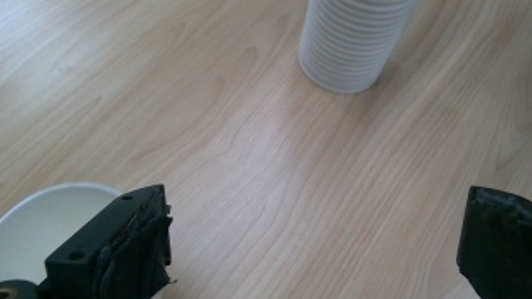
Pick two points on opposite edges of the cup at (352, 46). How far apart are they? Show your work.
True size ≈ 7.1 cm
Opposite edges: (300, 46), (394, 46)
Size in the image = 394 - 300 = 94 px
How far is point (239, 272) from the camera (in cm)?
23.7
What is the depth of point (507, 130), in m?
0.30
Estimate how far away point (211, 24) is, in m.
0.32
